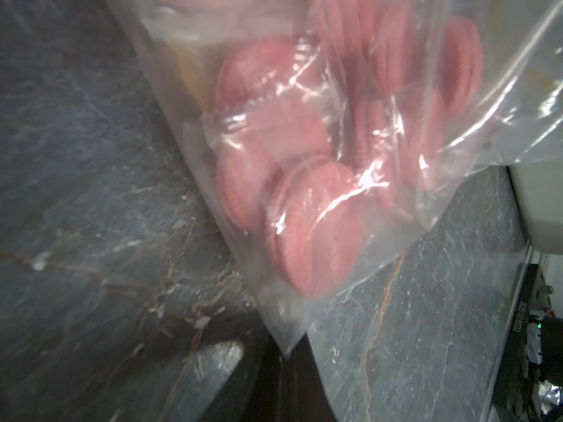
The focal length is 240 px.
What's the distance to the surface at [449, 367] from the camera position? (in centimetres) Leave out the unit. 17.5
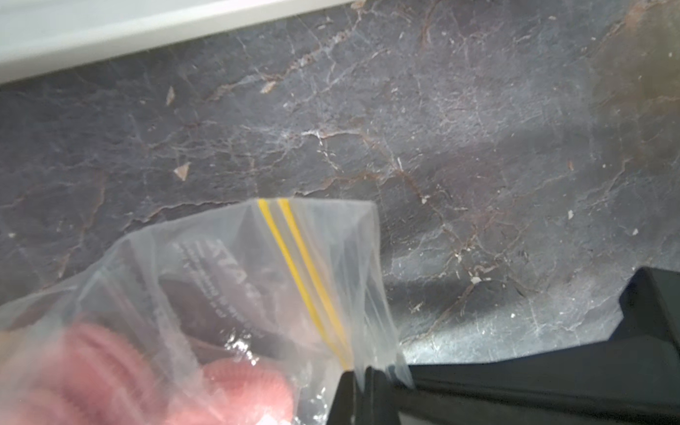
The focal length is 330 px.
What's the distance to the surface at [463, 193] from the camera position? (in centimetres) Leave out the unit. 15.0
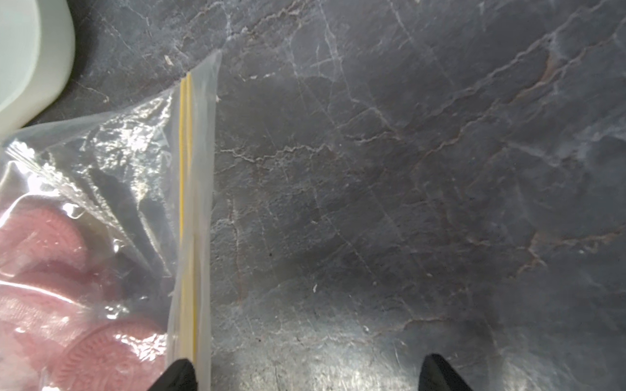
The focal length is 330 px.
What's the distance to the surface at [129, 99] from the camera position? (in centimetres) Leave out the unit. 15.6
